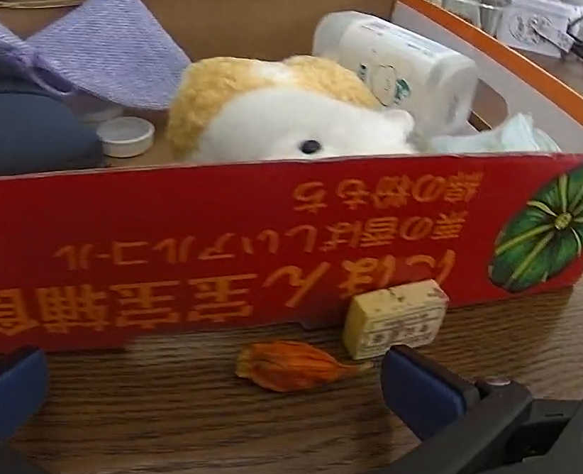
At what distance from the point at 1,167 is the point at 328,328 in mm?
121

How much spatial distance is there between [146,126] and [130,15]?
7.6cm

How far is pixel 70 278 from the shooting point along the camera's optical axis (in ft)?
0.446

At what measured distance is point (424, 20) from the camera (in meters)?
0.316

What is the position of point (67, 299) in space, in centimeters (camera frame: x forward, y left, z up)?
(14.1, 6.3, -1.8)

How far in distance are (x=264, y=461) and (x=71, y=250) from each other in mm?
80

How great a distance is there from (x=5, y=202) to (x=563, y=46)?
61.4cm

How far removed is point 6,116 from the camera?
15.8cm

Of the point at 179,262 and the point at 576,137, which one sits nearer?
the point at 179,262

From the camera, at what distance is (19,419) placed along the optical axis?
0.369 feet

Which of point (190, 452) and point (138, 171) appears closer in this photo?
point (138, 171)

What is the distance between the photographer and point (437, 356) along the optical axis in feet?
0.588

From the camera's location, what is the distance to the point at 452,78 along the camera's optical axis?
23.9cm

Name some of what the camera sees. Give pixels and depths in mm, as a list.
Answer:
- purple cloth (107, 43): 279 mm
- small yellowish block (394, 316): 166 mm
- dark blue pouch (8, 142): 149 mm
- dried orange flower (295, 366): 157 mm
- white bottle (398, 64): 247 mm
- red cardboard box (150, 256): 138 mm

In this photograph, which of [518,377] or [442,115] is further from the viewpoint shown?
[442,115]

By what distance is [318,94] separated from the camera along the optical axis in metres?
0.194

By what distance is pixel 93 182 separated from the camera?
4.69 inches

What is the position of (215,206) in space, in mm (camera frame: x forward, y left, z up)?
(134, 19, 8)
